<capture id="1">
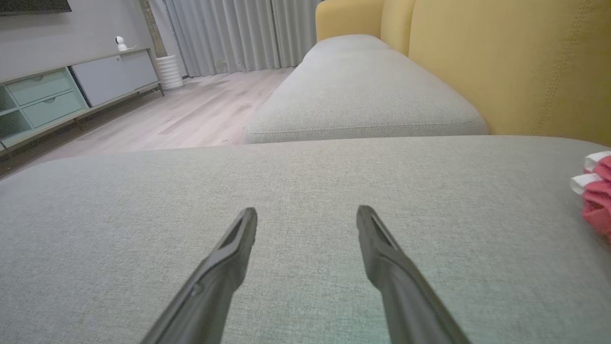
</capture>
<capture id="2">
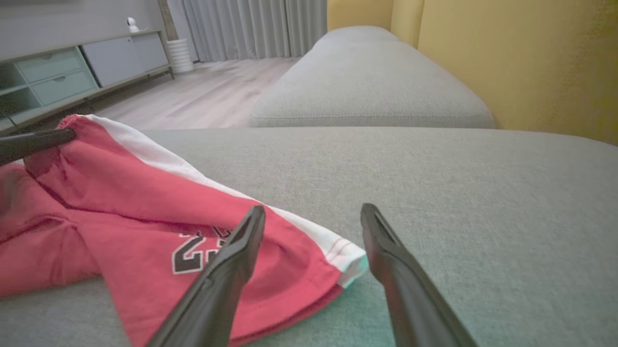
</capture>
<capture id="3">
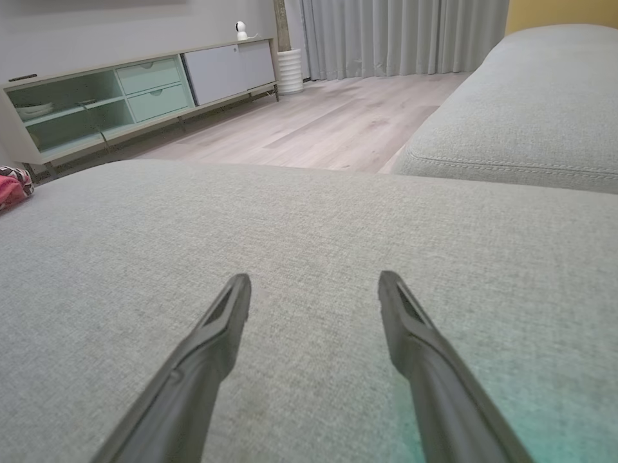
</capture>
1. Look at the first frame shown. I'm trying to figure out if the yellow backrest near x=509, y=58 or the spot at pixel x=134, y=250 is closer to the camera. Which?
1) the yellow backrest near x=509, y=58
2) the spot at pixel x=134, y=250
2) the spot at pixel x=134, y=250
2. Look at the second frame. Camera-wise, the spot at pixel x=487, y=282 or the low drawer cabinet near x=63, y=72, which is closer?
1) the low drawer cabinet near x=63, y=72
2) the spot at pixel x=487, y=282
2) the spot at pixel x=487, y=282
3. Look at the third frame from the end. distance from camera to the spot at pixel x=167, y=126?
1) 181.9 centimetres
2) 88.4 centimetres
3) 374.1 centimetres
1) 181.9 centimetres
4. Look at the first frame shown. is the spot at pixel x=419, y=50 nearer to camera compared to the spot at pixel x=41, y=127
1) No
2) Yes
2) Yes
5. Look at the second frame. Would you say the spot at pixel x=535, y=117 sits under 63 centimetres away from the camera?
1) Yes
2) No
1) Yes
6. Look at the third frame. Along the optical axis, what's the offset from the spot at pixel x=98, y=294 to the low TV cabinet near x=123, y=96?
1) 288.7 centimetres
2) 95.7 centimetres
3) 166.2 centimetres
3) 166.2 centimetres
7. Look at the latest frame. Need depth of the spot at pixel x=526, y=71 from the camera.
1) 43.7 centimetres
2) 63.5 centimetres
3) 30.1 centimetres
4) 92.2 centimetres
2) 63.5 centimetres
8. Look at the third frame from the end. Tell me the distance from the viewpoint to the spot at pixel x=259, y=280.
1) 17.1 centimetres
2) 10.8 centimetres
1) 17.1 centimetres
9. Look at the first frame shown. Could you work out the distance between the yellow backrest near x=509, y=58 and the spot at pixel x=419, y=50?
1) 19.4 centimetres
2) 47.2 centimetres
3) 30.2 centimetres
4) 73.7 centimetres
4) 73.7 centimetres
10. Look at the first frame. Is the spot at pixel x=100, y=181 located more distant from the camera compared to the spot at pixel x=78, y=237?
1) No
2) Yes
2) Yes
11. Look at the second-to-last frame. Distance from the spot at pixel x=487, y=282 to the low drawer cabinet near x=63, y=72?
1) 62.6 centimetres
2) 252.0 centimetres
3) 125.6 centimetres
2) 252.0 centimetres
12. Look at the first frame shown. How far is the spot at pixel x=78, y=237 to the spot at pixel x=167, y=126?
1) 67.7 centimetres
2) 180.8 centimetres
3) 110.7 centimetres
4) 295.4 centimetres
2) 180.8 centimetres
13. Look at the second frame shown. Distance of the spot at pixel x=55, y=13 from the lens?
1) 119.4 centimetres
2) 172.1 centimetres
2) 172.1 centimetres
